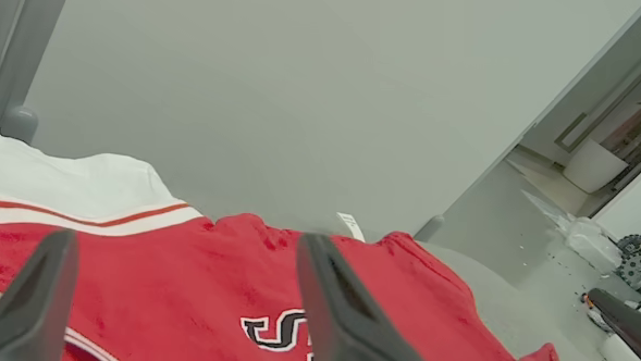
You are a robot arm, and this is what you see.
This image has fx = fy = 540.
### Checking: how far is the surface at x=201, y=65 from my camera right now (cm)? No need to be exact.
That's 68 centimetres.

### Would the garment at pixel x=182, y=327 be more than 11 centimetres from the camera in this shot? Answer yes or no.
Yes

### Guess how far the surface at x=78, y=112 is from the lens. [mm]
About 623 millimetres.

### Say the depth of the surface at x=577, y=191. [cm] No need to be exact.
457 centimetres.

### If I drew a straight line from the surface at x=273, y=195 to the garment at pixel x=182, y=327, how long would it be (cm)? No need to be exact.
Straight line: 69 centimetres.

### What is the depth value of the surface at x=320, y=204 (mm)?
Around 1015 millimetres.

